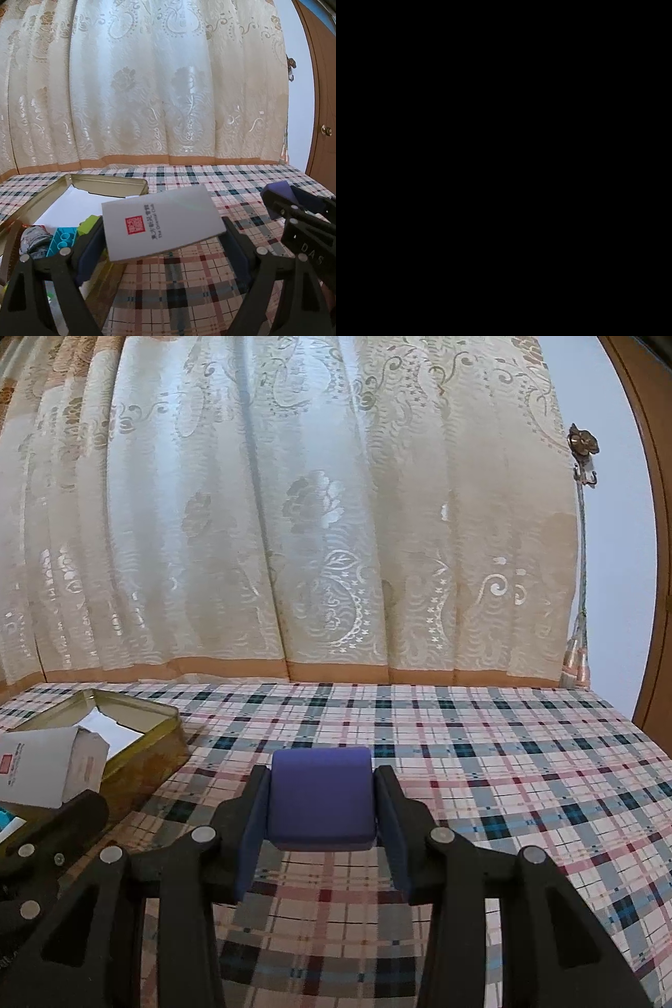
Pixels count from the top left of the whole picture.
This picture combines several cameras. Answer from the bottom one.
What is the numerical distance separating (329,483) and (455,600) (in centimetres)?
23.1

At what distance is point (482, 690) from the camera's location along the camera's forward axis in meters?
0.442

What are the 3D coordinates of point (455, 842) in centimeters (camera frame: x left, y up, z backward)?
(-3.1, -4.2, -6.8)

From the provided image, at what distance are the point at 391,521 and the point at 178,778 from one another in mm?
396

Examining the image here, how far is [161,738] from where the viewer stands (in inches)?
9.82

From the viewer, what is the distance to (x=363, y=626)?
0.438 m

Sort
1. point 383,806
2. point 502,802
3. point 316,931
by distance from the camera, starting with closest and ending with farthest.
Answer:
1. point 383,806
2. point 316,931
3. point 502,802

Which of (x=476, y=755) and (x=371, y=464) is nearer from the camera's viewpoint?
(x=476, y=755)

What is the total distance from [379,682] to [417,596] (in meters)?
0.137

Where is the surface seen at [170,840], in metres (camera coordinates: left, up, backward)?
(0.121, -0.123, -0.186)

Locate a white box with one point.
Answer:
(40, 768)

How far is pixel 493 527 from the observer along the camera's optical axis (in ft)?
1.168

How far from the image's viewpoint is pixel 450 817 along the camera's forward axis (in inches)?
8.52

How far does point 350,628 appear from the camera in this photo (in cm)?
44.1

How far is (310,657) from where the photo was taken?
0.466 meters

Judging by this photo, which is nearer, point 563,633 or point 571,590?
point 571,590

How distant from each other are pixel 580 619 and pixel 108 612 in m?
0.835

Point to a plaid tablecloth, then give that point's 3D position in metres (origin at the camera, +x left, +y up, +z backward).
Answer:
[524, 780], at (-0.178, -0.099, -0.248)

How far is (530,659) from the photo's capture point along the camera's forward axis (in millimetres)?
429

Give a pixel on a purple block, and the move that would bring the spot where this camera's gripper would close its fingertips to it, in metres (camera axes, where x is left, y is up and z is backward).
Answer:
(320, 802), offset (-0.001, 0.000, 0.023)
